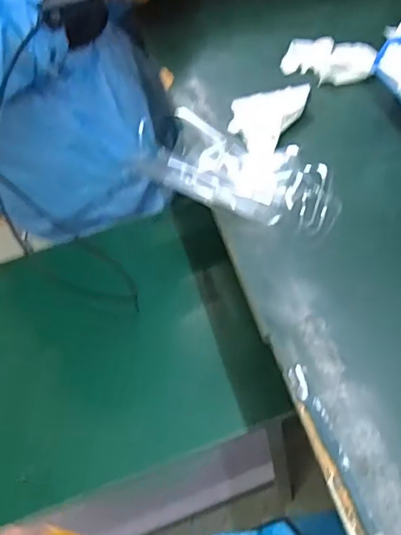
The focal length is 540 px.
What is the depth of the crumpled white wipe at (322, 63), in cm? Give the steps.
Endpoints: (283, 56), (372, 70)
Actual span ≈ 10.8 cm
Apparent span = √((372 - 283)² + (70 - 56)²) = 90 px
Distance = focal length · actual span / apparent span = 540 · 10.8 / 90 = 64.8 cm
